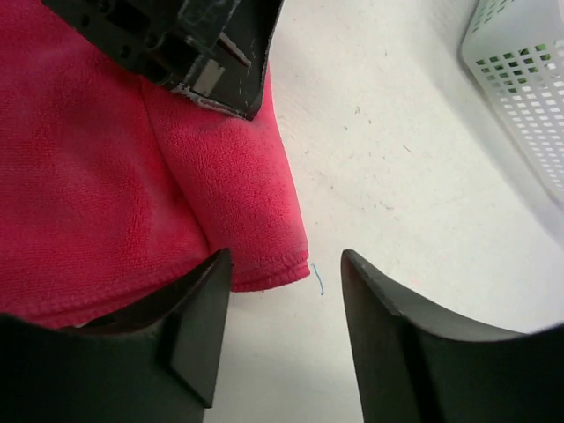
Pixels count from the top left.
Input: Pushing it away from the image centre, which direction does the towel at (128, 182) go: right or left?
Output: left
Input: If the left and right halves of the photo were swapped, would the part of the towel at (128, 182) end up in the right half?
Output: yes
